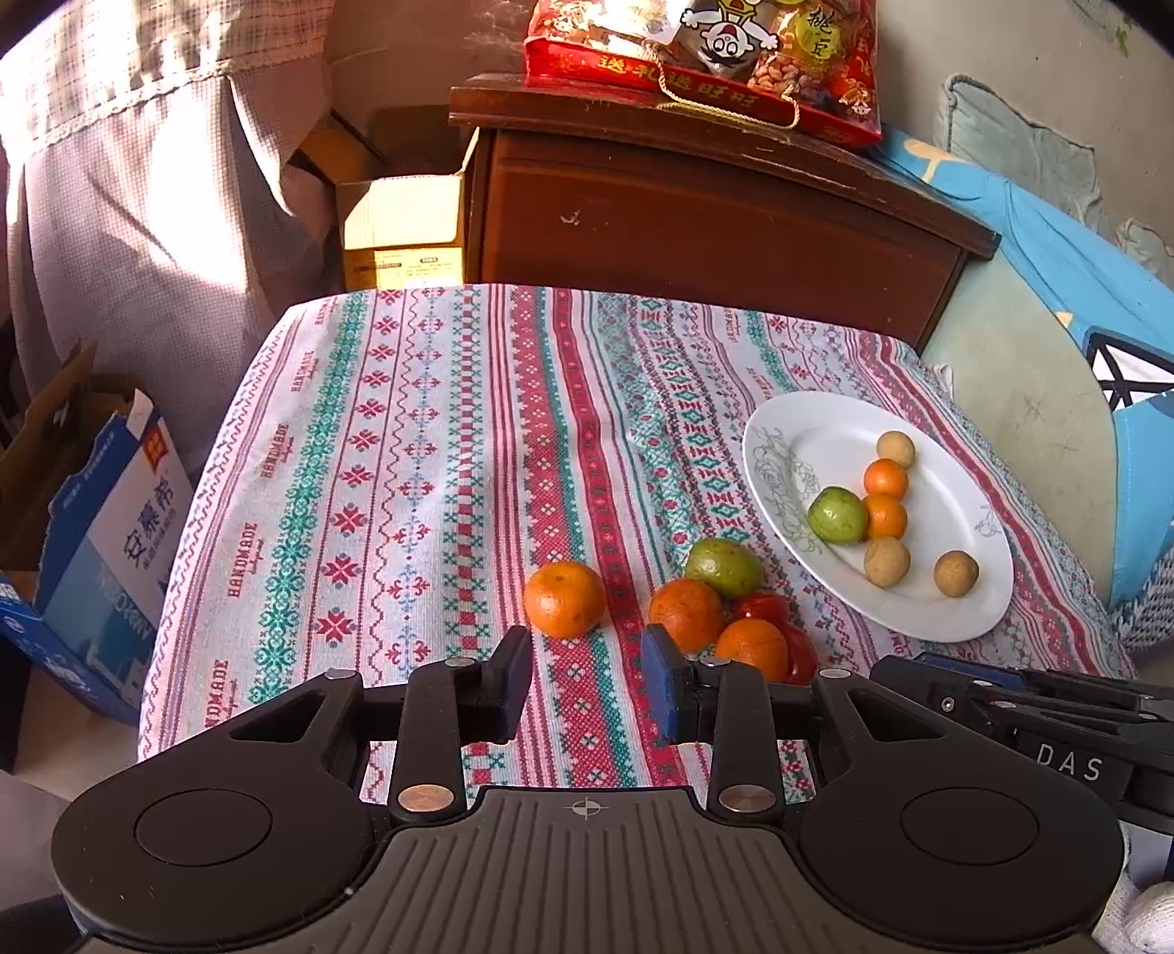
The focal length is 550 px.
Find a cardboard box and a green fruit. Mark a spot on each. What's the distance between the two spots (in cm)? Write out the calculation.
Cardboard box: pixel (401, 227), depth ≈ 46.3 cm
Green fruit: pixel (723, 564), depth ≈ 23.8 cm
Gap across the image ≈ 38.5 cm
Depth gap = 46.3 - 23.8 = 22.5 cm
Total distance = sqrt(gap across the image^2 + depth gap^2) = sqrt(38.5^2 + 22.5^2) = 44.6 cm
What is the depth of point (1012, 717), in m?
0.113
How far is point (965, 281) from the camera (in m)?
0.423
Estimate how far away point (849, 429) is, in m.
0.356
